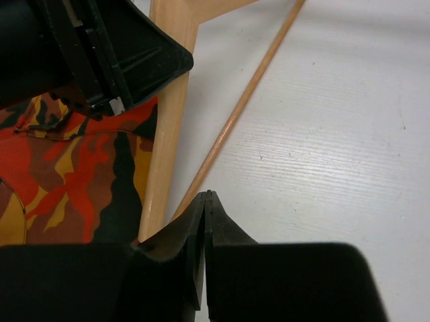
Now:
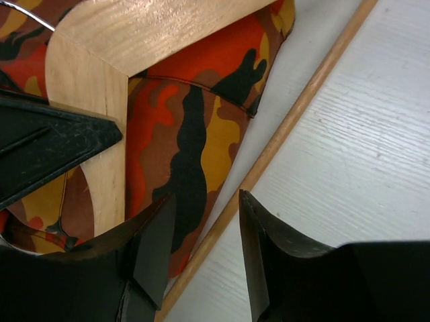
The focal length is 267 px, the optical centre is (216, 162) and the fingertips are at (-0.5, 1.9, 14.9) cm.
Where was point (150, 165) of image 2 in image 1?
[95, 193]
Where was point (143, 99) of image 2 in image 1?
[85, 150]
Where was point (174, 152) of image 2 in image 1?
[112, 179]
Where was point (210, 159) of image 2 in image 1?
[139, 181]
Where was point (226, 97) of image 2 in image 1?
[144, 136]
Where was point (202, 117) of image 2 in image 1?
[129, 152]
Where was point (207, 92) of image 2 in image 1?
[130, 134]
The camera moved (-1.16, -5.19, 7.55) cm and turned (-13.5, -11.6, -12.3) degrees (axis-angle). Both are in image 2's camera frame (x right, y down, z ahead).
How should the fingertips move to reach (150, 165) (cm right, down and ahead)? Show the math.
In image 1: (95, 193)
Lens distortion: small
Corrected for the turn = (95, 193) rotated by (13.5, 11.6, 12.3) degrees = (157, 111)
Parallax in y = 111 - 165 = -54 px
Pixels from centre = 111 - 162 = -51 px
Depth = (focal length * move down - pixels from centre * move ahead) / parallax = (267 * (-5.19) - (-51) * 7.55) / (-54) = (-1385.73 - (-385.05)) / (-54) = -1000.68 / (-54) = 18.5 cm
Right of the camera = (x - centre x) * depth / focal length = (150 - 216) * 18.5 / 267 = -4.6 cm
Down from the camera = (y - centre y) * depth / focal length = (165 - 162) * 18.5 / 267 = 0.2 cm
From the fingertips = (right, down, depth) - fingertips = (-4.6, 0.2, 18.5) - (-0.5, 1.9, 14.9) = (-4.1, -1.7, 3.6) cm
Is that point where the fingertips would close? no
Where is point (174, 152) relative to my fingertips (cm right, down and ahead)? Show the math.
In image 1: (112, 179)
Lens distortion: small
Corrected for the turn = (112, 179) rotated by (13.5, 11.6, 12.3) degrees = (174, 100)
Parallax in y = 100 - 152 = -52 px
Pixels from centre = 100 - 162 = -62 px
Depth = (focal length * move down - pixels from centre * move ahead) / parallax = (267 * (-5.19) - (-62) * 7.55) / (-52) = (-1385.73 - (-468.1)) / (-52) = -917.63 / (-52) = 17.6 cm
Right of the camera = (x - centre x) * depth / focal length = (174 - 216) * 17.6 / 267 = -2.8 cm
Down from the camera = (y - centre y) * depth / focal length = (152 - 162) * 17.6 / 267 = -0.7 cm
From the fingertips = (right, down, depth) - fingertips = (-2.8, -0.7, 17.6) - (-0.5, 1.9, 14.9) = (-2.3, -2.6, 2.7) cm
Is that point where the fingertips would close? no
